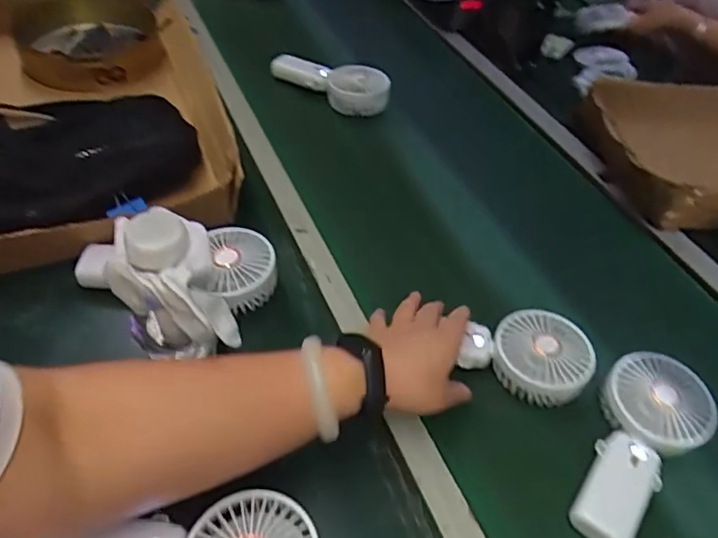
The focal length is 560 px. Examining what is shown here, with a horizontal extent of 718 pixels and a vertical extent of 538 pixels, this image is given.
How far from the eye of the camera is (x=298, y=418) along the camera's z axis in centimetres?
38.8

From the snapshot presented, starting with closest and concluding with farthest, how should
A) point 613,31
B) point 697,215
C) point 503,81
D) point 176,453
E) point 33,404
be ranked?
point 33,404 < point 176,453 < point 697,215 < point 503,81 < point 613,31

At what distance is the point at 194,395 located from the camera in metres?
0.352

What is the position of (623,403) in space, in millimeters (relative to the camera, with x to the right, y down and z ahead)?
(235, 119, 496)

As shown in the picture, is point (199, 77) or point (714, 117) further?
point (714, 117)

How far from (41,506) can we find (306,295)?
29.6cm

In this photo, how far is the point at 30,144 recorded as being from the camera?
630 mm

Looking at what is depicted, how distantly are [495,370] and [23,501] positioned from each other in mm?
375

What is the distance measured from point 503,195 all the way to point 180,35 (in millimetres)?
518

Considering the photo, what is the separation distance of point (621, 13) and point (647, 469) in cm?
86.8

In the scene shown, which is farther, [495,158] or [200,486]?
[495,158]

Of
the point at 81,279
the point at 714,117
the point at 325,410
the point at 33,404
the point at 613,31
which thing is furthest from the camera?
the point at 613,31

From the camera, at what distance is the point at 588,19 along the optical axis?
103.4 cm

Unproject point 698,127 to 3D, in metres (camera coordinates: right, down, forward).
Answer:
(0.554, -0.230, 0.915)

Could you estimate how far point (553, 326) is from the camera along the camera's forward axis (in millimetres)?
538

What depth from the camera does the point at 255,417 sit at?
1.220 feet

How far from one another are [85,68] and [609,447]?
71.5cm

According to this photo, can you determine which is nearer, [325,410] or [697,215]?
[325,410]

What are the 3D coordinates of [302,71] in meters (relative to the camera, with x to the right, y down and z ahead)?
(-0.078, -0.274, 0.779)

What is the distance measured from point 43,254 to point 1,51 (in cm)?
36.4

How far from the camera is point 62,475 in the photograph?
1.030 ft

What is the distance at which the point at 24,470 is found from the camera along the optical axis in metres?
0.306

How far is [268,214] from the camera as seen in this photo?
1.943 ft
